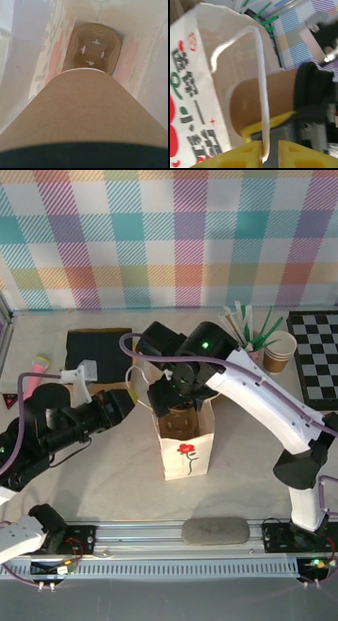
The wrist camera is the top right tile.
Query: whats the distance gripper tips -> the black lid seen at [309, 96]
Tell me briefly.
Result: The straight-line distance between the gripper tips and the black lid seen at [309, 96] is 65mm.
